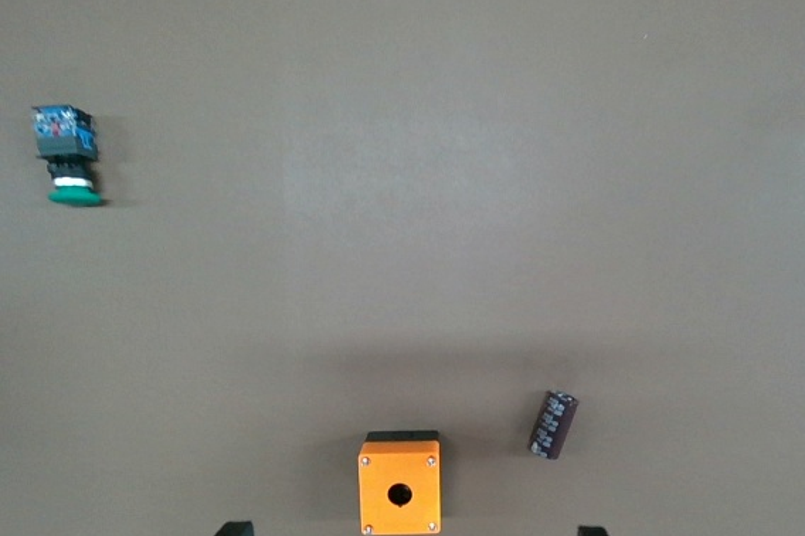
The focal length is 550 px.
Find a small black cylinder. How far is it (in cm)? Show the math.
Position in the image: (554, 424)
Opposite edges: (541, 455), (564, 393)
Size in pixels = √((564 − 541)² + (455 − 393)²) = 66 px
Actual size ≈ 6.4 cm
Depth = focal length × actual size / size in pixels = 550 × 6.4 / 66 = 53.3 cm
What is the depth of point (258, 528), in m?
0.56
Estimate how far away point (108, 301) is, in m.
0.51
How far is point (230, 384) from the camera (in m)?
0.53
